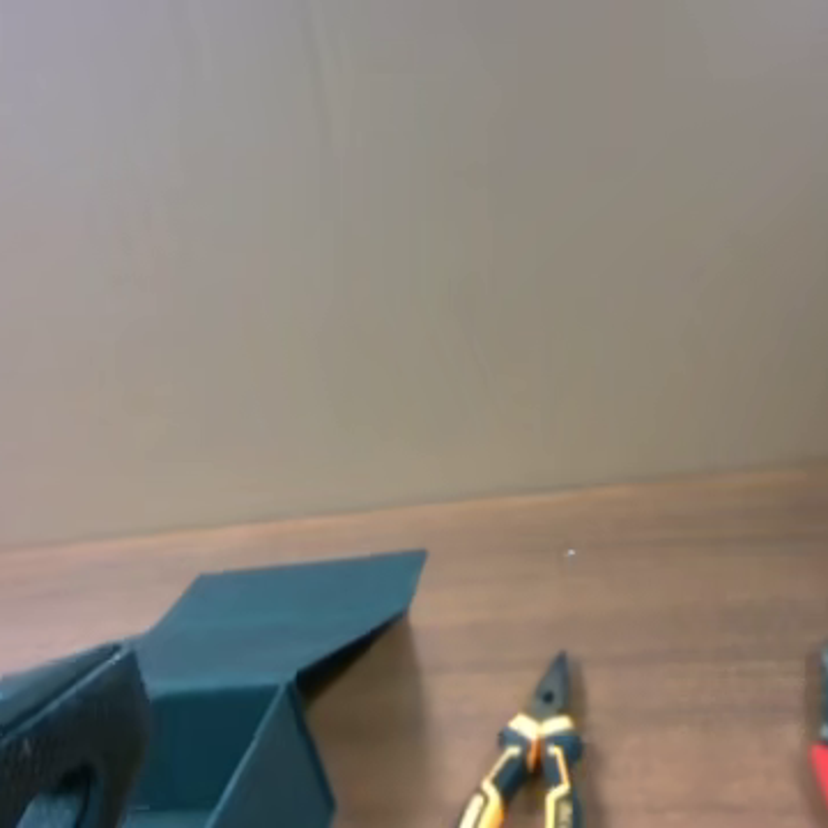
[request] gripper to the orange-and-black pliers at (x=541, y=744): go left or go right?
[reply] Right.
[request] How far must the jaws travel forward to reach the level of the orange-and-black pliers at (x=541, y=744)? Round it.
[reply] 20 cm.
